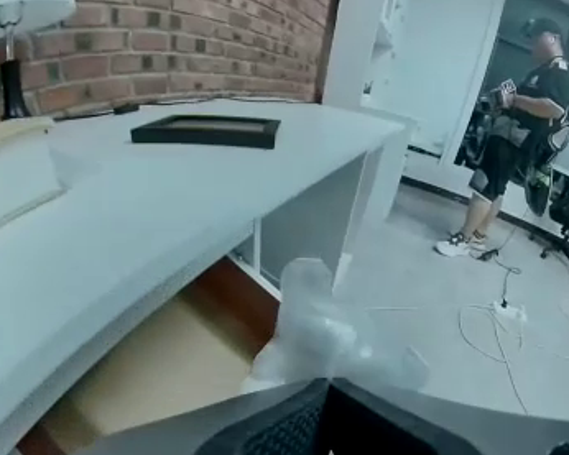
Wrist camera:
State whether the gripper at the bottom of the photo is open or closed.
The gripper looks closed, or nearly so.
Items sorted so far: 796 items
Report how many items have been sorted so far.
796 items
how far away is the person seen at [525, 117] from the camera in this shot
In camera coordinates, the person seen at [525, 117] has a depth of 101.6 centimetres.
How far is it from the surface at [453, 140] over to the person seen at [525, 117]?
Between the surface at [453, 140] and the person seen at [525, 117], the distance is 122.6 centimetres.
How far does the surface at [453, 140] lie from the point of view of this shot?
By my estimate, the surface at [453, 140] is 217.2 centimetres from the camera.
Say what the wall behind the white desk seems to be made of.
Brick
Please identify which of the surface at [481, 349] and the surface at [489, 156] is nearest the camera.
Of the surface at [481, 349] and the surface at [489, 156], the camera is closer to the surface at [481, 349].
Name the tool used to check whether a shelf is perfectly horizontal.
A spirit level
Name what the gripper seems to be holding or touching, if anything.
A clear plastic bag, it seems
